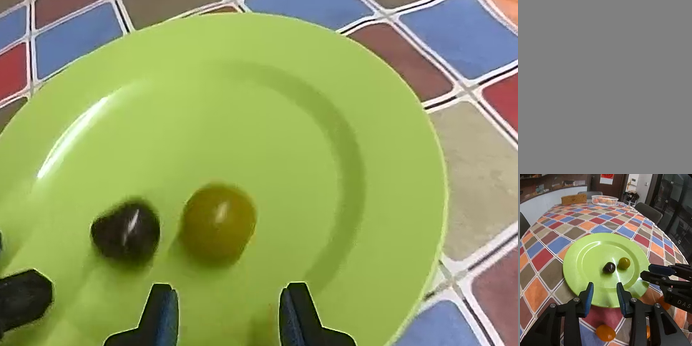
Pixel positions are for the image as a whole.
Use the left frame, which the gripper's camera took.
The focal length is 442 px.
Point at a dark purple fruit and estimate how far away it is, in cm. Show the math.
Pixel: (126, 233)
Opposite edges: (99, 255), (158, 218)
Apparent span = √((158 - 99)² + (255 - 218)²) = 70 px
True span ≈ 2.7 cm
Depth = focal length · true span / apparent span = 442 · 2.7 / 70 = 17.0 cm
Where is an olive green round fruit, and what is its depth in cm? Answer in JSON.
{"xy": [220, 223], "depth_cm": 15.7}
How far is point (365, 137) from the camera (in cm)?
18.3
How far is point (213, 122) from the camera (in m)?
0.216
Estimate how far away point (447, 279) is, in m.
0.154
